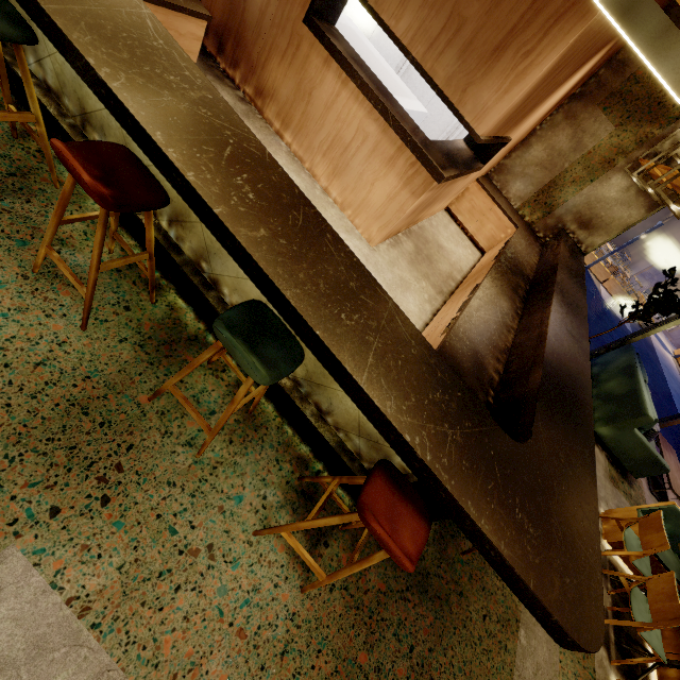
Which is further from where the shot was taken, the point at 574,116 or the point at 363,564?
the point at 574,116

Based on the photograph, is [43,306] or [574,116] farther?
[574,116]

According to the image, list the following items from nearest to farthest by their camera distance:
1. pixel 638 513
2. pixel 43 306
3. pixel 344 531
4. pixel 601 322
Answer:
pixel 43 306, pixel 344 531, pixel 638 513, pixel 601 322

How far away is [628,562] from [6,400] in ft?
20.3

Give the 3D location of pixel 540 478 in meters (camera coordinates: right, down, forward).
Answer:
(1.07, 0.74, 1.82)

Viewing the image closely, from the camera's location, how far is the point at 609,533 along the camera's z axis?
423 centimetres

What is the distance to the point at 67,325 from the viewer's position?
1957 mm

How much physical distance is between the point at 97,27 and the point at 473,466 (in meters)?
2.58

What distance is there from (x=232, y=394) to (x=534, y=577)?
1906mm

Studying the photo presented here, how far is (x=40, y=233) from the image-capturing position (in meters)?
2.12

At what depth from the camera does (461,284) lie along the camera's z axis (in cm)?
517

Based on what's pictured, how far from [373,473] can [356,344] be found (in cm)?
61

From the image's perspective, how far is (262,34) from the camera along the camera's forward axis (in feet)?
12.9

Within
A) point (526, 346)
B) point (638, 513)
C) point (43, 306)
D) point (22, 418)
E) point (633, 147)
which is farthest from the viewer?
point (633, 147)

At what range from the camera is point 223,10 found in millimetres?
4035

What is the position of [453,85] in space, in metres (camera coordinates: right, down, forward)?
(1.07, -2.41, 3.22)

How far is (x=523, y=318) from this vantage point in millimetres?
3889

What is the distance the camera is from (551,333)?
10.2ft

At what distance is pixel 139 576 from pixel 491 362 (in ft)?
9.32

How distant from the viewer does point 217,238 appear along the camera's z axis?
4.69 feet

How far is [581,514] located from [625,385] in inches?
208

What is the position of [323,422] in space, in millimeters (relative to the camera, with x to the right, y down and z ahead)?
(-116, 579, 2389)

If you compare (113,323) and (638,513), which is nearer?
(113,323)
